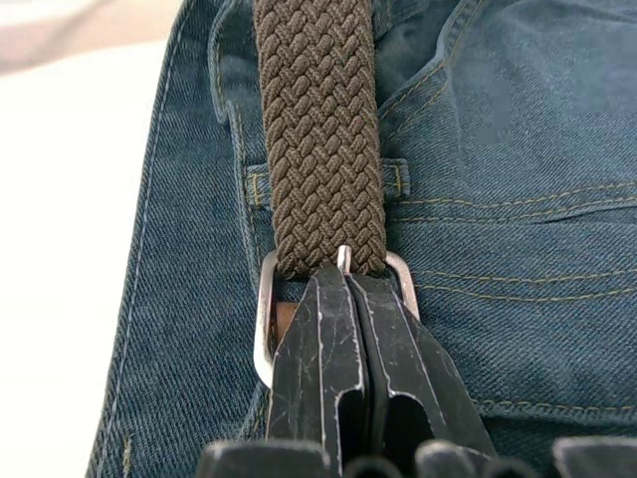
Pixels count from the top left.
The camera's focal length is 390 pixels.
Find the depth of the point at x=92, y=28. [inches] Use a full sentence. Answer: Seen from the camera, the point at x=92, y=28 lies at a depth of 7.4 in.
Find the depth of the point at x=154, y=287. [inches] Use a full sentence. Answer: Seen from the camera, the point at x=154, y=287 lies at a depth of 4.4 in.
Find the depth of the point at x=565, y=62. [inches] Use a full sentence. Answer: Seen from the camera, the point at x=565, y=62 lies at a depth of 6.8 in.
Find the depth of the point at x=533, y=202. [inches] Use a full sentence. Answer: Seen from the camera, the point at x=533, y=202 lies at a depth of 5.1 in.
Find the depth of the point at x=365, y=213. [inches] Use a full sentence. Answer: Seen from the camera, the point at x=365, y=213 lies at a depth of 4.0 in.
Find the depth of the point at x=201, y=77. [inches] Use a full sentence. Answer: Seen from the camera, the point at x=201, y=77 lies at a depth of 5.8 in.
